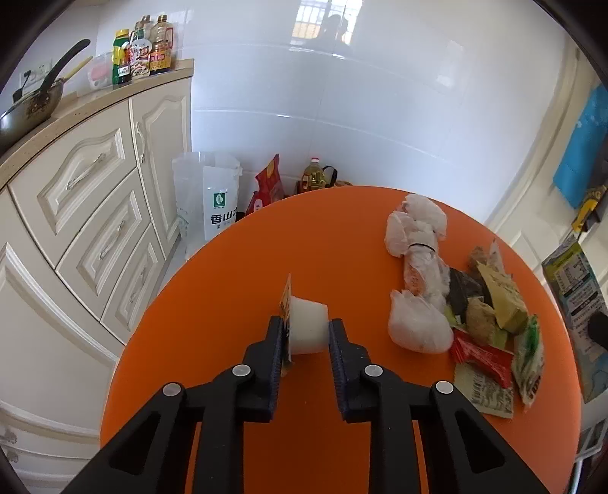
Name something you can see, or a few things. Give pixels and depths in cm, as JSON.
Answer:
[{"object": "small white cup", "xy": [308, 327], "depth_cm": 11.3}]

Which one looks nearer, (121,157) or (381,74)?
(121,157)

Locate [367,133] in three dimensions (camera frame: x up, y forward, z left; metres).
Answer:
(0.464, 0.788, -0.248)

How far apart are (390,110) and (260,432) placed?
95.2 centimetres

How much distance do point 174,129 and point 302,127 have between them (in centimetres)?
47.1

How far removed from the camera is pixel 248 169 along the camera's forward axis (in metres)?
0.918

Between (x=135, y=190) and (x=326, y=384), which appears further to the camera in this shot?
(x=135, y=190)

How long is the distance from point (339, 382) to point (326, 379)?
0.053 meters

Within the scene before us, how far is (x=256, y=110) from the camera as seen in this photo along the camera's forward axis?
74.5 centimetres

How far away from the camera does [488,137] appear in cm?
69.8

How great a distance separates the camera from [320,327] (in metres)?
0.115

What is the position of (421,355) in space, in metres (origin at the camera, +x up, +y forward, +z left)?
(-0.071, 0.141, -0.085)

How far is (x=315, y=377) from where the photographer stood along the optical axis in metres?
0.121

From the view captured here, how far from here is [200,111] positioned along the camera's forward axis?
0.735 meters

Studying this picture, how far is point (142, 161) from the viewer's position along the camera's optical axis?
53.3 centimetres

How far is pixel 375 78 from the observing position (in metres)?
0.632

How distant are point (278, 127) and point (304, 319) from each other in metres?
0.856

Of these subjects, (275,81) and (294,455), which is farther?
(275,81)
